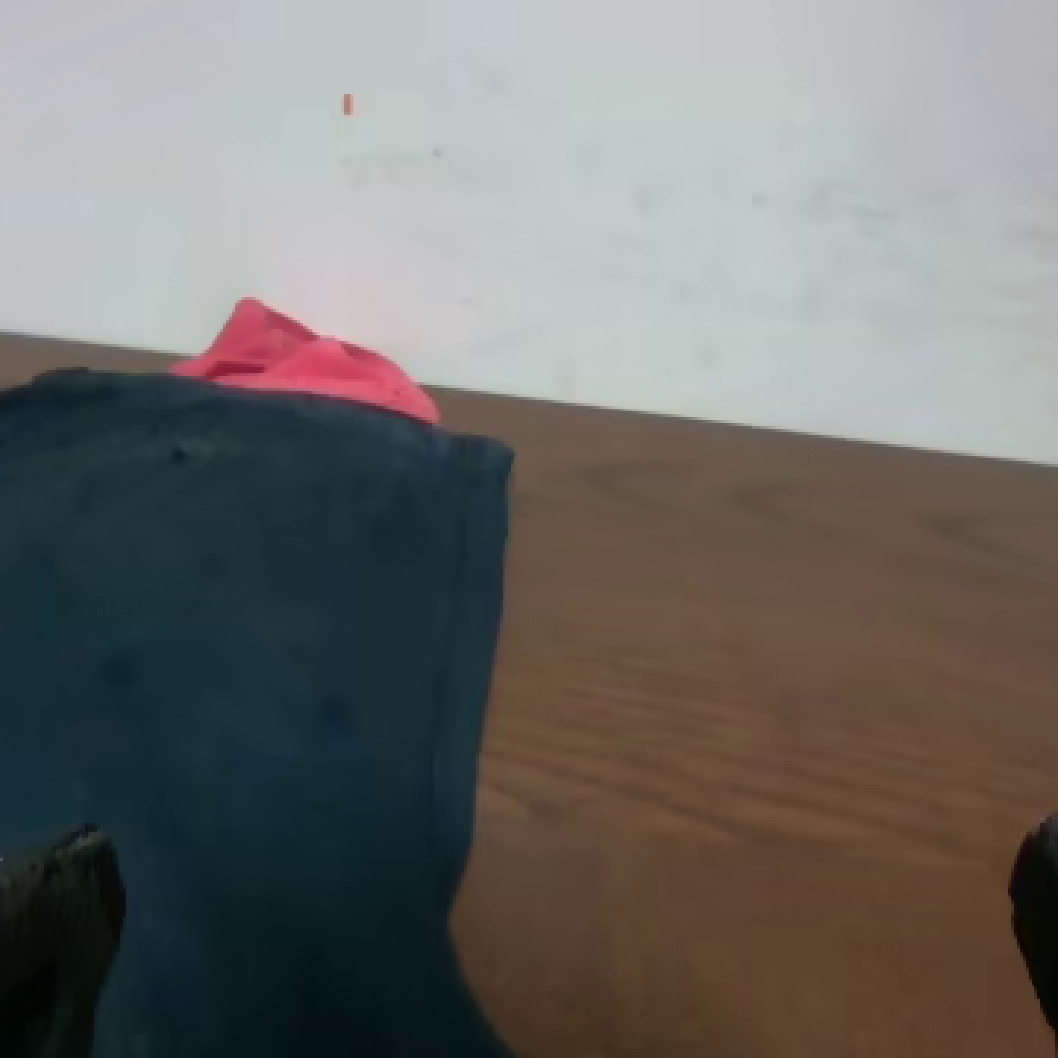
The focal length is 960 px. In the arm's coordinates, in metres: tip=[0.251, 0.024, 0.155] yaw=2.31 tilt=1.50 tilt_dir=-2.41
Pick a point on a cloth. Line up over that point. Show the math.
Cloth: pixel (104, 601)
Where the gripper would land: below the image
Error right in the image ≈ -0.136 m
Error up in the image ≈ 0.182 m
Image right, in the arm's axes = (cos(yaw), sin(yaw)) = (cos(2.31), sin(2.31)) = (-0.674, 0.739)
Image up, in the arm's axes = (-sin(yaw), cos(yaw)) = (-0.739, -0.674)
Move = error right * image right + error up * image up = -0.136 * (-0.674, 0.739) + 0.182 * (-0.739, -0.674) = (-0.043, -0.223) m
Goal = tip + move = (0.251, 0.024) + (-0.043, -0.223) = (0.208, -0.199) m
Distance to move = sqrt((-0.043)^2 + (-0.223)^2) = 0.227 m
Lined up before moving (within 0.02 m)? 0.227 >= 0.02, so no
